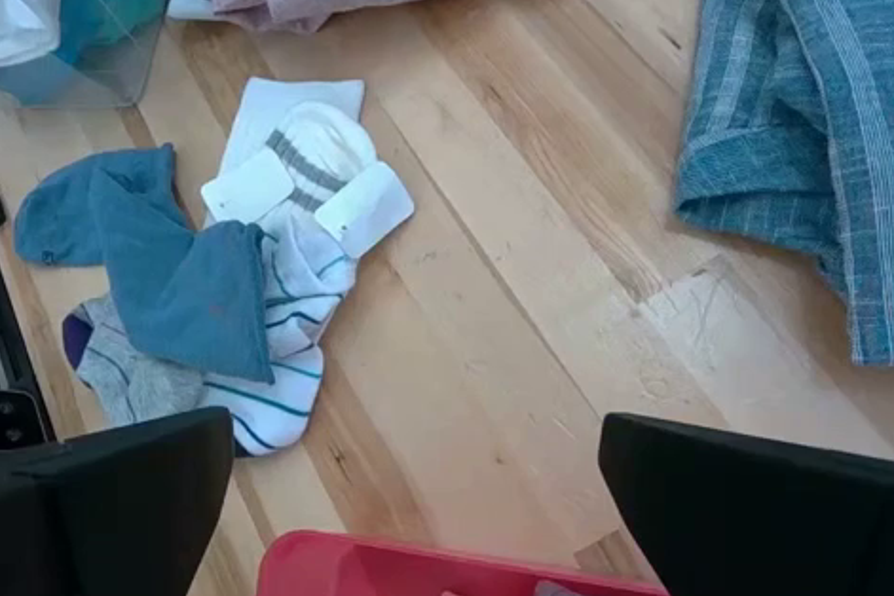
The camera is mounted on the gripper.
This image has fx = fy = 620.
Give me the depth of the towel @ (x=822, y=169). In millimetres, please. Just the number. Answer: 255
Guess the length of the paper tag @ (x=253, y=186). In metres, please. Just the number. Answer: 0.050
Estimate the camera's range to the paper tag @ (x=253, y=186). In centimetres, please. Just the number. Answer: 36.3
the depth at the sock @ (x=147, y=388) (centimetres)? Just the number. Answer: 32.5
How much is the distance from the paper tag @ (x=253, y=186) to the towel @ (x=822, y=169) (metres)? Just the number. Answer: 0.279
